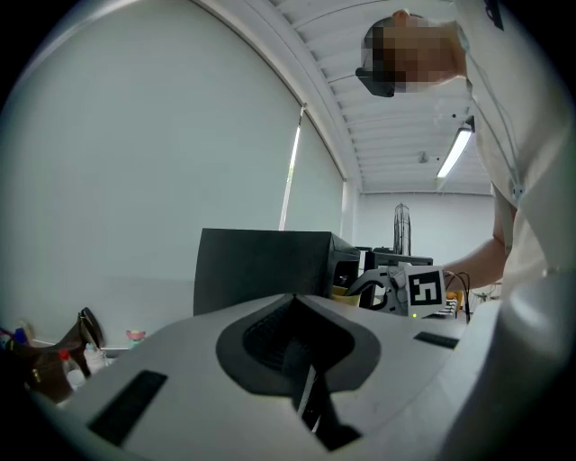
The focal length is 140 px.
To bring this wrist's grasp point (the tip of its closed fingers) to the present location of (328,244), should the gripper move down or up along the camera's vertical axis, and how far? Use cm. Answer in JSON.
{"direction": "up", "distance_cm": 3.8}

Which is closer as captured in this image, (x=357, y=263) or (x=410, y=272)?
(x=410, y=272)

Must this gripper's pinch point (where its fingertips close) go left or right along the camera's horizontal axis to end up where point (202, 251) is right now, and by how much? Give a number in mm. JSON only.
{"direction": "left", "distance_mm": 227}

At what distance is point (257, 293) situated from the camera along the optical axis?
182 millimetres

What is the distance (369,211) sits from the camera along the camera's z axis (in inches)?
125.47

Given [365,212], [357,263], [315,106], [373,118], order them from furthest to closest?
[365,212]
[373,118]
[315,106]
[357,263]

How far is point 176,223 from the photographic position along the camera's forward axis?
1.540ft

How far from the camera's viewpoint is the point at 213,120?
1.753 ft

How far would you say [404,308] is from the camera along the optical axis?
0.18m

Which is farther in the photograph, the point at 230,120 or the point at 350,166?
the point at 350,166

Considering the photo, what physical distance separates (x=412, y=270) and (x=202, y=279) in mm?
438

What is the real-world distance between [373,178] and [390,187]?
1.655 ft

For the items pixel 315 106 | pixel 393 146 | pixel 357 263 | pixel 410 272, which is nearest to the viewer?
pixel 410 272

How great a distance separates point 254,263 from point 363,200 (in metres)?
3.81

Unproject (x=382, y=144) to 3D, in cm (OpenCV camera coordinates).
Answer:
(159.8, -149.3, 187.1)

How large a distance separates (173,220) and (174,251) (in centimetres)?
13.2

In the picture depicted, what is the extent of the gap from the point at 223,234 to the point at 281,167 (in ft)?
2.98

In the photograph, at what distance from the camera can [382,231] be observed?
2.92 m

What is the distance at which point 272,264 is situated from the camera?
0.18 metres

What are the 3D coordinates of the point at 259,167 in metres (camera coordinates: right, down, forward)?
(-0.201, -0.408, 0.834)

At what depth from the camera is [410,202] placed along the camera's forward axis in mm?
2660

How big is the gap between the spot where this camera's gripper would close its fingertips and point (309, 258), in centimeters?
4.8

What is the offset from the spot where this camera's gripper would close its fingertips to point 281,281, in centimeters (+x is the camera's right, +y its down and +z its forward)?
(-1.9, 1.2, 5.5)

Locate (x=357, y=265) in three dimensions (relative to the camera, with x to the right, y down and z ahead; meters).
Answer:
(0.231, 0.120, 0.429)

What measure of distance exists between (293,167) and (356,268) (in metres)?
1.01

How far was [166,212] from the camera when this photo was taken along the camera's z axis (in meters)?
0.43
